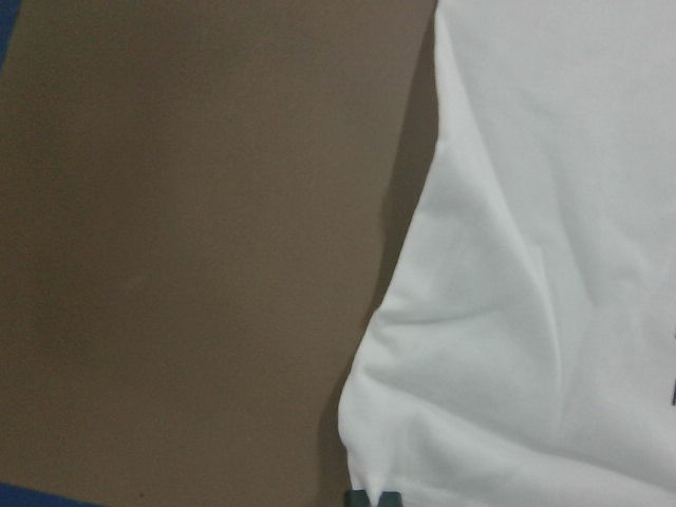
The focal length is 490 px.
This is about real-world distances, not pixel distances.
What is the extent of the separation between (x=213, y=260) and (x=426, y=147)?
3.21 inches

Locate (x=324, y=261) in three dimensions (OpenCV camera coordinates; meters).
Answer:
(-0.005, 0.002, 0.165)

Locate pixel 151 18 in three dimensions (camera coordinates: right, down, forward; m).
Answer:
(-0.063, -0.081, 0.166)

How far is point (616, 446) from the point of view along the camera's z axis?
0.168m

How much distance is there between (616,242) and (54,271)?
0.190m

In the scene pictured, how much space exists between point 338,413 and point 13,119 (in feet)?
0.474

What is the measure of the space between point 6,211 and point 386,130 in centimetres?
12.8

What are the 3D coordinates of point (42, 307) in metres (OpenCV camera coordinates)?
(-0.095, 0.017, 0.158)

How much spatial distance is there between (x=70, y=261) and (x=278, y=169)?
2.91 inches

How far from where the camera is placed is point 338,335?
0.538 feet

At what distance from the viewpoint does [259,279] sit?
6.43 inches

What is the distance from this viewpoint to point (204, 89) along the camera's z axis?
0.166 m

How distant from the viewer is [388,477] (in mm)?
157

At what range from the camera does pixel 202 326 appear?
161 millimetres

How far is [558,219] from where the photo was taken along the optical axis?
171 millimetres

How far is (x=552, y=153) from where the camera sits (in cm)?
17.2

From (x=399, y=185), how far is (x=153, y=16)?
0.101 meters

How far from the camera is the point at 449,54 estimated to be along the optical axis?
0.171 meters
